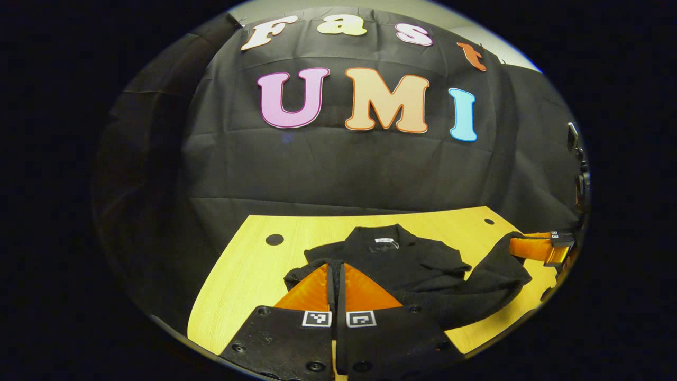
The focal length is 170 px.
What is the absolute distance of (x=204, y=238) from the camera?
62.9 cm

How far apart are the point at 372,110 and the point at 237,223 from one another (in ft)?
2.663

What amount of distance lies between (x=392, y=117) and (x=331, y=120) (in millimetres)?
230

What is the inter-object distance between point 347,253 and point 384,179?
396mm

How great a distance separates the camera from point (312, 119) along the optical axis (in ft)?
1.872

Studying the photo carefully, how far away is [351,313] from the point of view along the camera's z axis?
0.213 ft

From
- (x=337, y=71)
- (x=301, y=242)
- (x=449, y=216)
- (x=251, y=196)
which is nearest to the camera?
(x=301, y=242)

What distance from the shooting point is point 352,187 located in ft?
2.200

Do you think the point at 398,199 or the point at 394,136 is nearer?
the point at 394,136

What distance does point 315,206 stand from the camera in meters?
0.701

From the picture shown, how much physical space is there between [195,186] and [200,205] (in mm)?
108

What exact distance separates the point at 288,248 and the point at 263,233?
10.4 centimetres

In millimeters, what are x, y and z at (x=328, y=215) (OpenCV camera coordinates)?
(-41, 114, 719)

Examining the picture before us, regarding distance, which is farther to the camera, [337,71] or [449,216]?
[449,216]

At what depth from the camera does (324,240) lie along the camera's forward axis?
43.0cm

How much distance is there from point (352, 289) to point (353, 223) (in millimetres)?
426

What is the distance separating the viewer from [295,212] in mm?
705

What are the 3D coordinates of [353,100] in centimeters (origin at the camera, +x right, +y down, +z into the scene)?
(5.5, -38.4, 53.2)

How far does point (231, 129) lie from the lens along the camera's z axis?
1.829ft

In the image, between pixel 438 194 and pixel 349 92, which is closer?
pixel 349 92

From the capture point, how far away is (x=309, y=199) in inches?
27.08

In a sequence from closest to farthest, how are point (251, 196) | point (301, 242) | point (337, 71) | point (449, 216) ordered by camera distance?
point (301, 242) < point (337, 71) < point (449, 216) < point (251, 196)

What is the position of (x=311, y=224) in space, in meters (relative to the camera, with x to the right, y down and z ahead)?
(-0.083, 0.111, 0.503)
